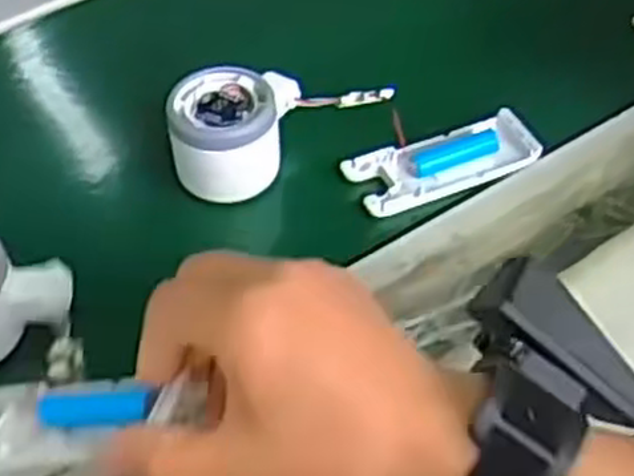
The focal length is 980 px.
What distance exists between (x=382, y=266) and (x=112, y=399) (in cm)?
16.8

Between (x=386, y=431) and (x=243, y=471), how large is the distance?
0.164ft

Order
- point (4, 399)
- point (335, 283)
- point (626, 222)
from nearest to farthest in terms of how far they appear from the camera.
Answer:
point (335, 283)
point (4, 399)
point (626, 222)

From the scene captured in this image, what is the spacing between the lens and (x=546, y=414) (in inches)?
12.78

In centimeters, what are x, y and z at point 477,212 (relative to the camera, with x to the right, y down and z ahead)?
(8.5, -1.4, 52.4)

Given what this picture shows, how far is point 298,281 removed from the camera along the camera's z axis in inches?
13.57

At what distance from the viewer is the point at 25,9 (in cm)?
64.9

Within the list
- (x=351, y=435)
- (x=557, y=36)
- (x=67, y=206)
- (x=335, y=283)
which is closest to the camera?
(x=351, y=435)

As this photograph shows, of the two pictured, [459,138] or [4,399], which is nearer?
[4,399]

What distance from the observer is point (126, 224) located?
0.631m

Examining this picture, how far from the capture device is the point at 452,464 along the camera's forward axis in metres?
0.322

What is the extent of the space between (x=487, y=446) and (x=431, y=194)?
0.228 m

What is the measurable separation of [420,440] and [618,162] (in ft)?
0.896

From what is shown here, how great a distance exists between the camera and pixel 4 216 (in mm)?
637

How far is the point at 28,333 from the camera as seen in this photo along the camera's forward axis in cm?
48.0

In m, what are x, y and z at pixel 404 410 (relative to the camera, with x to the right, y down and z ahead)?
(0.029, 0.056, 0.324)

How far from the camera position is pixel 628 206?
1.681ft

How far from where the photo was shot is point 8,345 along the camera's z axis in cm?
47.4

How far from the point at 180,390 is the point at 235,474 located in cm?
5.2

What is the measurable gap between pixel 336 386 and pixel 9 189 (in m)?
0.386

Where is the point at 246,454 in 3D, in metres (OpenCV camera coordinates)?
(-0.024, 0.072, 0.329)

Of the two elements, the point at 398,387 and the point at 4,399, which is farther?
the point at 4,399

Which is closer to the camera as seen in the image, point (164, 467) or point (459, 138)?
point (164, 467)
